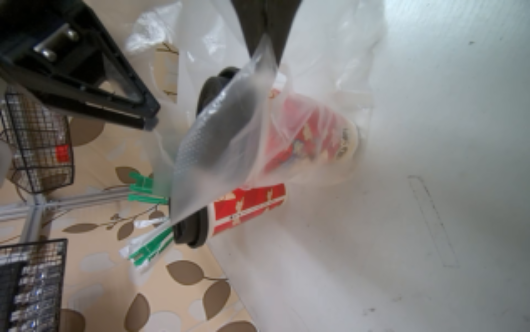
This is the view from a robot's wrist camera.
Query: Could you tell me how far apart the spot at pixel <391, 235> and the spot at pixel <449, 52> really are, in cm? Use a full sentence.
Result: Between the spot at pixel <391, 235> and the spot at pixel <449, 52>, the distance is 18.4 cm.
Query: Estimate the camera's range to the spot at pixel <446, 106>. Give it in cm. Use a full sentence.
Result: The spot at pixel <446, 106> appears at a camera distance of 17.7 cm.
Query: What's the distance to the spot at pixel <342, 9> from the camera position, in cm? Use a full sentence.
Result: From the viewpoint of this photo, the spot at pixel <342, 9> is 23.8 cm away.
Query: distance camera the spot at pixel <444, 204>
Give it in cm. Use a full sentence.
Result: The spot at pixel <444, 204> lies at roughly 18.3 cm from the camera.
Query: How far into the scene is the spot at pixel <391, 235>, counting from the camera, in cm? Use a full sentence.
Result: The scene depth at the spot at pixel <391, 235> is 22.0 cm.
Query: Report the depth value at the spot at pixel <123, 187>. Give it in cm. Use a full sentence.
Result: The spot at pixel <123, 187> is at a depth of 75.5 cm.
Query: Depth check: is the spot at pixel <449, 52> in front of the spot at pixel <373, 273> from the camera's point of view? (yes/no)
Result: yes
